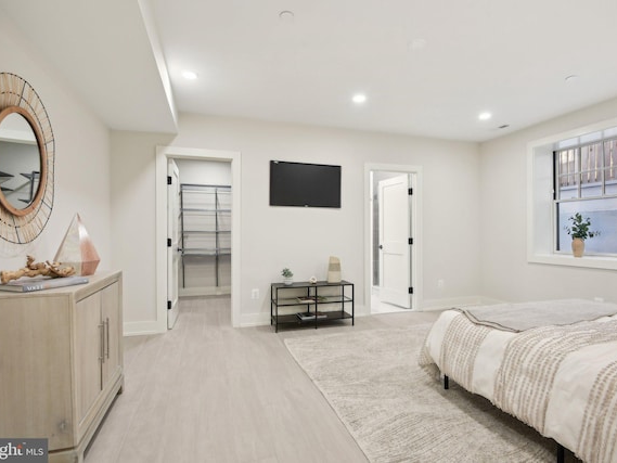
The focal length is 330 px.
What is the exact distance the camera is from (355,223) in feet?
14.7

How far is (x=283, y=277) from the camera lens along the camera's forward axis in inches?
162

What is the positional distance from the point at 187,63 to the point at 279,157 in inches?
63.1

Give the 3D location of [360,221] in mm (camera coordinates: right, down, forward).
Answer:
(709, -132, 4482)

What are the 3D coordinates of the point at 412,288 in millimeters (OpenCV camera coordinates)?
(1528, 840, 4828)

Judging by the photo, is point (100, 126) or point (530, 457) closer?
point (530, 457)

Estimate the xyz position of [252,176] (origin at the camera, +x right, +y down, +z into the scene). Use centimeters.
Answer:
(-68, -68, 410)

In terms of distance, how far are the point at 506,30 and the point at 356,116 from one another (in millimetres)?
1899

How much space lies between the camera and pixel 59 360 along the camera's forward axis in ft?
5.07

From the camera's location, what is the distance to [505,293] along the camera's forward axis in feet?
15.3

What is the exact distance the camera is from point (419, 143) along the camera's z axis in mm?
4805

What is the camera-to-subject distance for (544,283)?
13.5 feet

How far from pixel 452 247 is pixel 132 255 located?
4.29m

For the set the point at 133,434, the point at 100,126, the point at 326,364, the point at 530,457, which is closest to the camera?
the point at 530,457

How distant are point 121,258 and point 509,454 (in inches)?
151

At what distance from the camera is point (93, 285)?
6.03 ft

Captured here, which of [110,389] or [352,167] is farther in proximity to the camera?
[352,167]

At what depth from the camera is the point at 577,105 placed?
11.7ft

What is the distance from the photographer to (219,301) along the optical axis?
5524 mm

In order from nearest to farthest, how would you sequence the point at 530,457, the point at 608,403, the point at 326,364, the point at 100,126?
the point at 608,403
the point at 530,457
the point at 326,364
the point at 100,126

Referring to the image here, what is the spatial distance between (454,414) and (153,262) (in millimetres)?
3318

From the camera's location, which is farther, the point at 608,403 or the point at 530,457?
the point at 530,457

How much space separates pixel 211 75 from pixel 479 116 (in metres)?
3.06
